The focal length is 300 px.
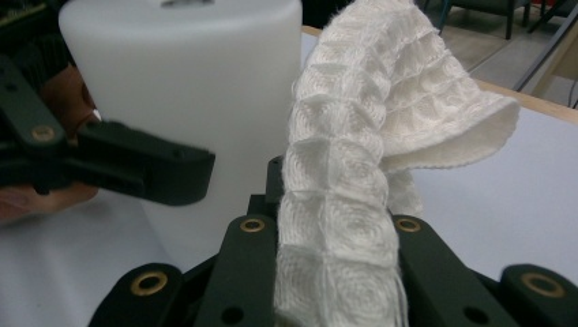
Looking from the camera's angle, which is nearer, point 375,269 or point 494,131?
point 375,269

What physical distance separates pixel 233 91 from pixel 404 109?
7.9 centimetres

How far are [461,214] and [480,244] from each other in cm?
2.6

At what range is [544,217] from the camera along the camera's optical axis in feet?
0.696

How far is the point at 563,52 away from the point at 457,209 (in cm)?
148.4

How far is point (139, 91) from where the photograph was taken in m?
0.101

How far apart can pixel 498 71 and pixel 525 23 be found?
1464 millimetres

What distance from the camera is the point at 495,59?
2.252 m

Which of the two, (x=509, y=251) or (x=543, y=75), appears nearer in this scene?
(x=509, y=251)

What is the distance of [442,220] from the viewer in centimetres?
20.9

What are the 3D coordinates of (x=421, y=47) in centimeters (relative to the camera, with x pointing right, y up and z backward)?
(5.8, 5.1, -12.9)

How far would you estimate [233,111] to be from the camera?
0.114 m

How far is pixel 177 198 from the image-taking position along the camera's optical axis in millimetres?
107

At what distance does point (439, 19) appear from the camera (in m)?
1.690

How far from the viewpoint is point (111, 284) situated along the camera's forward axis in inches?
6.82

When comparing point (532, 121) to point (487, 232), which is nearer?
point (487, 232)

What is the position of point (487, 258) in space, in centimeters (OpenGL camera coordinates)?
(12.6, -6.0, -18.7)

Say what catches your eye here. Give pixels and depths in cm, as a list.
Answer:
- cloth (346, 205): 6.8 cm
- cup (203, 87): 10.4 cm
